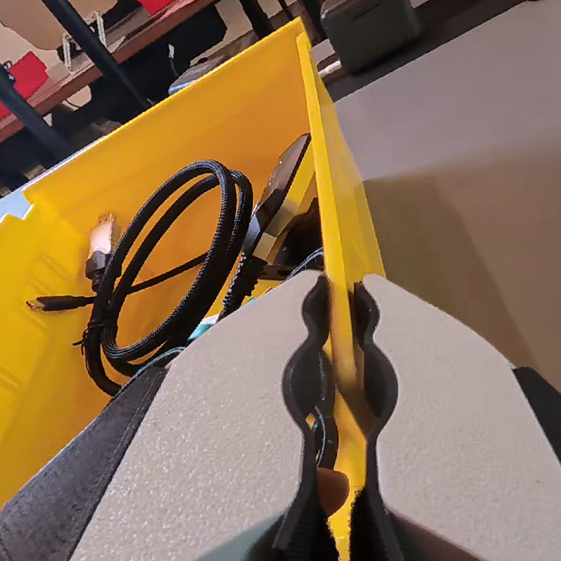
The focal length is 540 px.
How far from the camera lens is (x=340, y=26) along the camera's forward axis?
0.485 meters

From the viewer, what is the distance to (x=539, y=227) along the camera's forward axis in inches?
9.59

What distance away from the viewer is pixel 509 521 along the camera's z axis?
0.208 feet

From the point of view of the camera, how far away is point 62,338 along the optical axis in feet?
1.105

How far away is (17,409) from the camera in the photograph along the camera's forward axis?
11.43 inches

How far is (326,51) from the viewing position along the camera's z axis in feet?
2.018
